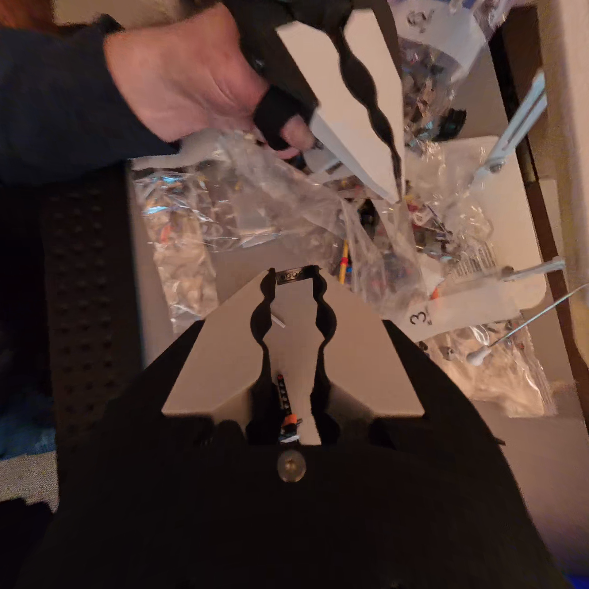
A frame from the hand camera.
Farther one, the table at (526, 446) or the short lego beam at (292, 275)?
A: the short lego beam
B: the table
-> B
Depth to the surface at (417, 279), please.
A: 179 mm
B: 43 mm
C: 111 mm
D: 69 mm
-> A
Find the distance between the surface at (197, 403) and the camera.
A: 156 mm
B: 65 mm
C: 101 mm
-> B
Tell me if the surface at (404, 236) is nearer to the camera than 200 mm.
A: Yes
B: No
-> A
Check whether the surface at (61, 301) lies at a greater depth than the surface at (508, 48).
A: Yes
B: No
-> B
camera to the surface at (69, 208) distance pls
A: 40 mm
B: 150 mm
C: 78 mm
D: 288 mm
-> D
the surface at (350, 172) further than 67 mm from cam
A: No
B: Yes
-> B
